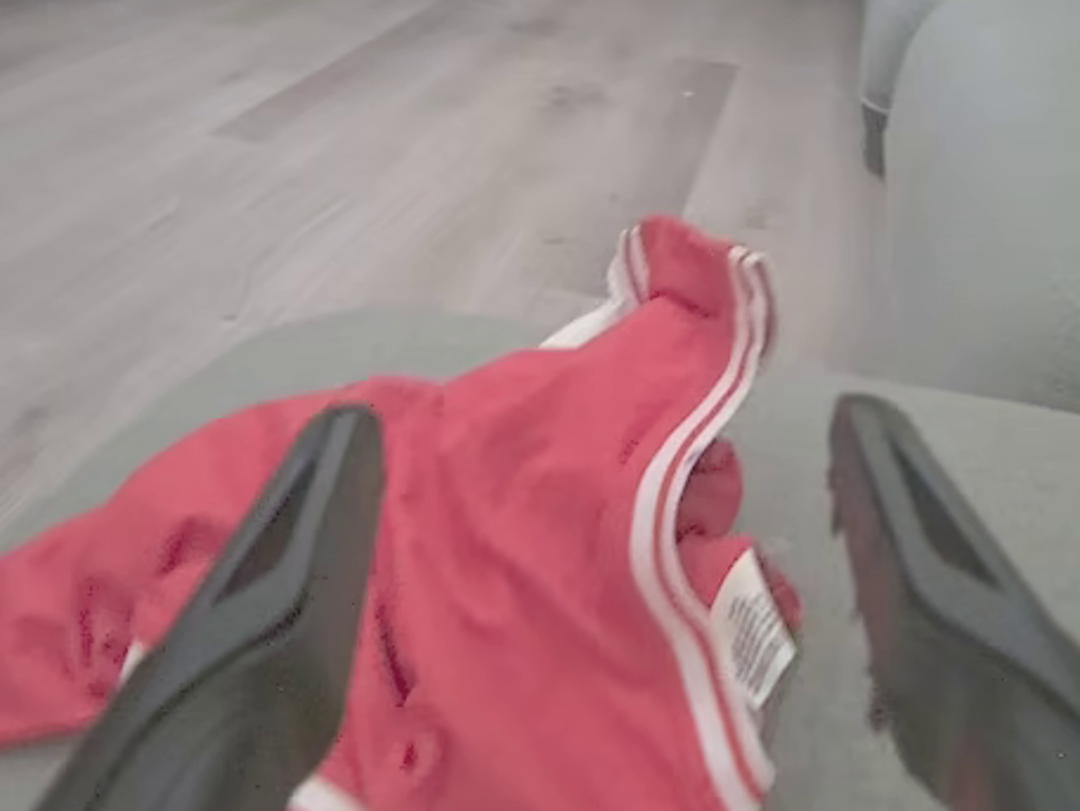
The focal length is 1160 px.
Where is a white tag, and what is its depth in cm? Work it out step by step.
Pixel: (747, 625)
Endpoints: (727, 576), (775, 687)
Apparent size = sqrt((775 - 727)^2 + (687 - 576)^2) = 121 px
True size: about 2.9 cm
Depth = focal length * true size / apparent size = 1160 * 2.9 / 121 = 27.8 cm
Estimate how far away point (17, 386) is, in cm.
107.5
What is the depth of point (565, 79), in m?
2.196
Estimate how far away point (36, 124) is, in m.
1.700
